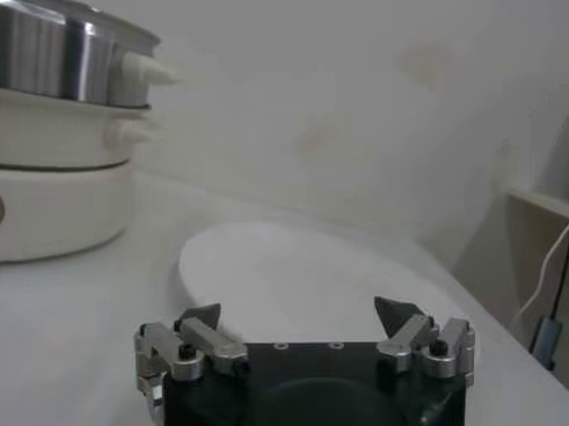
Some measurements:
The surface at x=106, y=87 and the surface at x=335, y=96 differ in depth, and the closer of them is the surface at x=106, y=87.
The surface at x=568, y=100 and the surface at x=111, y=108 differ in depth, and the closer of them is the surface at x=111, y=108.
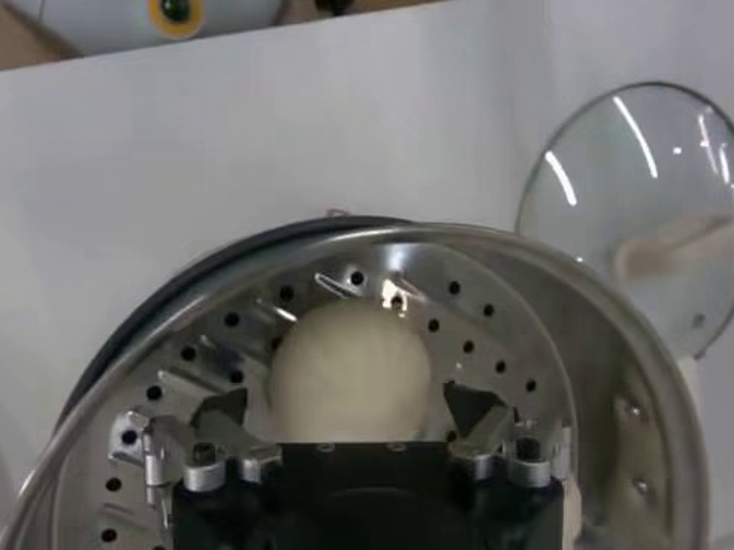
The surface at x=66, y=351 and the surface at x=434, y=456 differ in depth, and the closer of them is the surface at x=434, y=456.
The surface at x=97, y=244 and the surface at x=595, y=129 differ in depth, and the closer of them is the surface at x=97, y=244.
